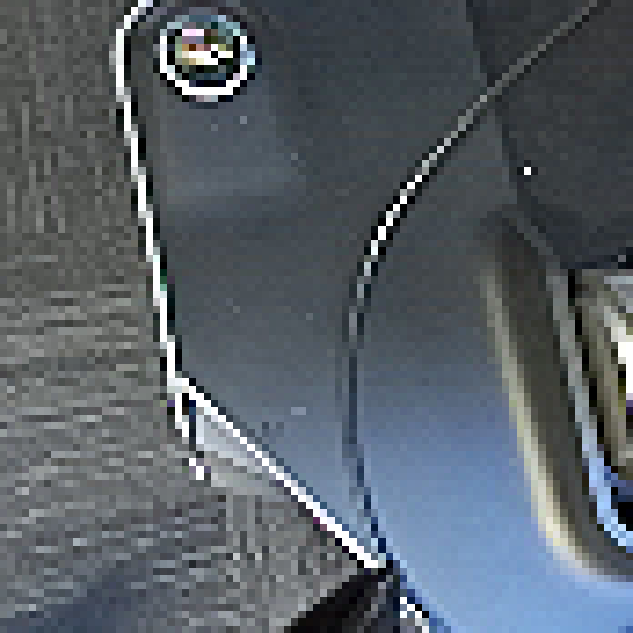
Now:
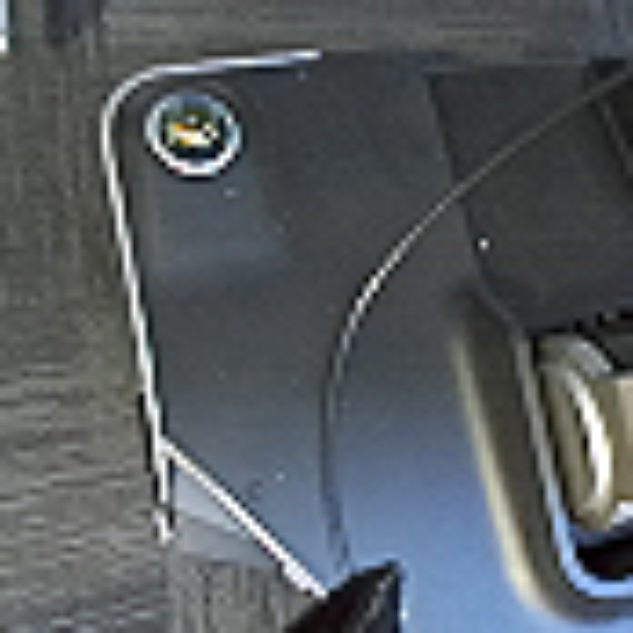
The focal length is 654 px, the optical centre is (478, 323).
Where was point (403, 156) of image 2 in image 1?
[433, 71]
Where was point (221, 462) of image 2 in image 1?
[238, 402]
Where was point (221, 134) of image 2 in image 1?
[235, 55]
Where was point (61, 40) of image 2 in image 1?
out of view
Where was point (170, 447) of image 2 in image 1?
[185, 384]
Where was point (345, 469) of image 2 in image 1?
[366, 410]
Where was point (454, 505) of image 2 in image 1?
[484, 451]
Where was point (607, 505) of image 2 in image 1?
out of view
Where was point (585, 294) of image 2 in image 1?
out of view
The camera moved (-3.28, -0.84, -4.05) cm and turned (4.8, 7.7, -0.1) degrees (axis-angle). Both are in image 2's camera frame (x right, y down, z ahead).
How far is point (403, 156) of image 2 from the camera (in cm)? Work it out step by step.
Match in image 1: (433, 71)
Lens distortion: small
Without the rotation = (433, 71) rotated by (-4.8, -7.7, 0.1) degrees = (346, 128)
Disparity in x = 346 - 403 = -57 px
Pixels from centre = 346 - 478 = -132 px
Depth = (focal length · move right - pixels from centre · move ahead) / disparity = (654 · (-3.28) - (-132) · (-4.05)) / (-57) = (-2145.12 - 534.6) / (-57) = -2679.72 / (-57) = 47.0 cm
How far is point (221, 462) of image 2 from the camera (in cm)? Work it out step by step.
Match in image 1: (238, 402)
Lens distortion: small
Without the rotation = (238, 402) rotated by (-4.8, -7.7, 0.1) degrees = (128, 465)
Disparity in x = 128 - 221 = -93 px
Pixels from centre = 128 - 478 = -350 px
Depth = (focal length · move right - pixels from centre · move ahead) / disparity = (654 · (-3.28) - (-350) · (-4.05)) / (-93) = (-2145.12 - 1417.5) / (-93) = -3562.62 / (-93) = 38.3 cm
